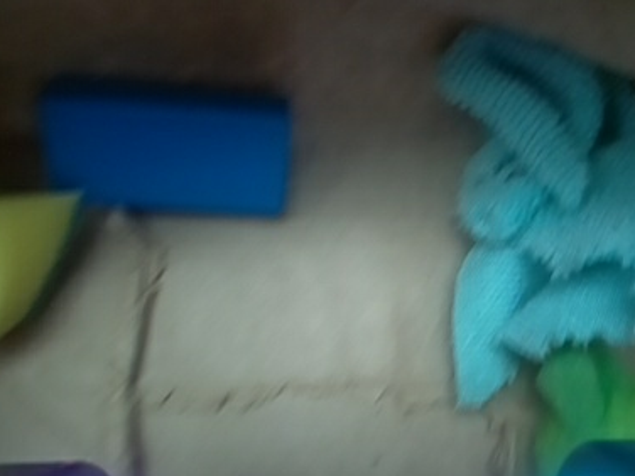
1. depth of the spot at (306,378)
15.8 cm
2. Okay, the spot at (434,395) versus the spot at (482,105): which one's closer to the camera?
the spot at (482,105)
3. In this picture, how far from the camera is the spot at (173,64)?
14.4 cm
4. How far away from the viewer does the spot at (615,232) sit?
12.7 cm
